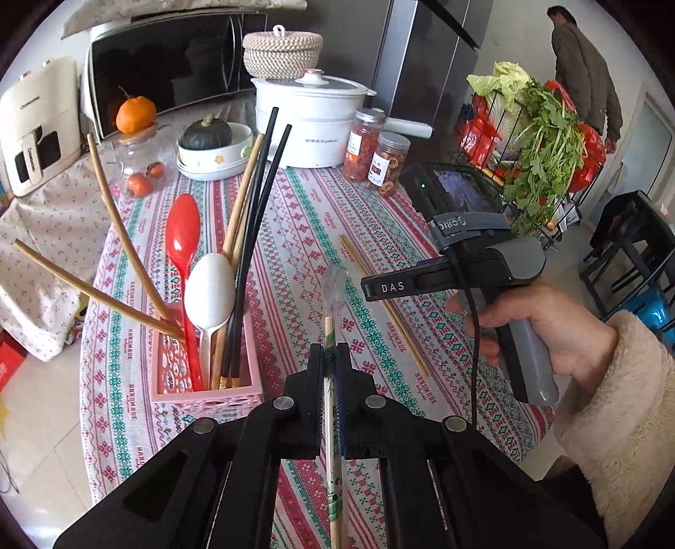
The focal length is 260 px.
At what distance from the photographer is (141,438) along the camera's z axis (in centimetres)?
17.8

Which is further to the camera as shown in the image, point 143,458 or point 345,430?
point 143,458

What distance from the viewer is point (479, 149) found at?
0.428 meters

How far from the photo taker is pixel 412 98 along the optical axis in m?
0.623

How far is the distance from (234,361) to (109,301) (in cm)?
10.7

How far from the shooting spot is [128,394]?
7.93 inches

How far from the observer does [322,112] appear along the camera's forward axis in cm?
39.2

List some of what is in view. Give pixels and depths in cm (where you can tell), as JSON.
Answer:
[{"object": "dark squash", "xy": [205, 135], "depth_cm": 37.9}, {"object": "pink utensil basket", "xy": [203, 395], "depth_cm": 13.9}, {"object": "red spoon", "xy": [182, 237], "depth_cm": 13.8}, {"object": "microwave", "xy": [169, 68]}, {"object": "white spoon", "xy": [210, 292], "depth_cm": 15.3}, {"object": "white pot", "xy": [310, 123], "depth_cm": 40.6}]

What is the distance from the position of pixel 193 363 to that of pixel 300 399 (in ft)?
0.451

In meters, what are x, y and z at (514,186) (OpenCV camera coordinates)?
(0.288, -0.155, 0.308)

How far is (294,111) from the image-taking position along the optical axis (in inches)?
15.22

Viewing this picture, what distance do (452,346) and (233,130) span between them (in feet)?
1.844

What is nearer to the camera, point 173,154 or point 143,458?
point 143,458

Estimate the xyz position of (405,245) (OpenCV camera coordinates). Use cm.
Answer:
(12.2, -6.5, 40.4)

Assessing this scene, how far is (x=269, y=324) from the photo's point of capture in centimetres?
28.7

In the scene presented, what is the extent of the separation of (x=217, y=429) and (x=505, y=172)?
58.5 cm

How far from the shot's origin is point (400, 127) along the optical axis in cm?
52.9

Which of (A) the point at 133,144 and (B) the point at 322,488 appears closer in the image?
(B) the point at 322,488
